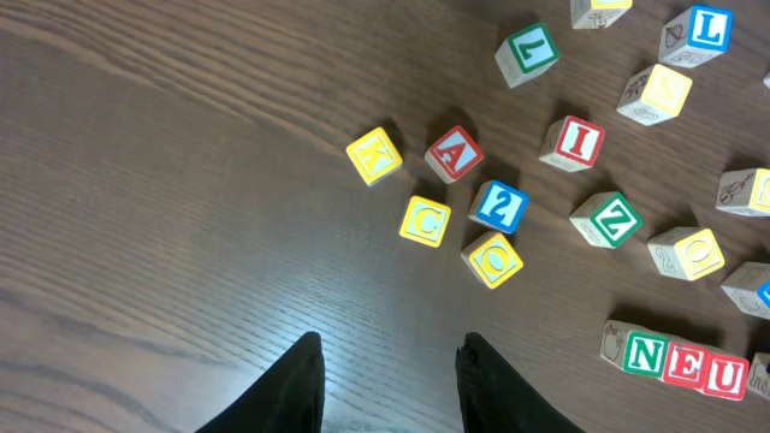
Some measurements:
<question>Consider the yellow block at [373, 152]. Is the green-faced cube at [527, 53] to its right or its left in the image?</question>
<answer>right</answer>
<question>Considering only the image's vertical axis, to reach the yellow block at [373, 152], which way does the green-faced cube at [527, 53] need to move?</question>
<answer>down</answer>
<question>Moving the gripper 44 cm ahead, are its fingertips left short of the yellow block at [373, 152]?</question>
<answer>nope</answer>
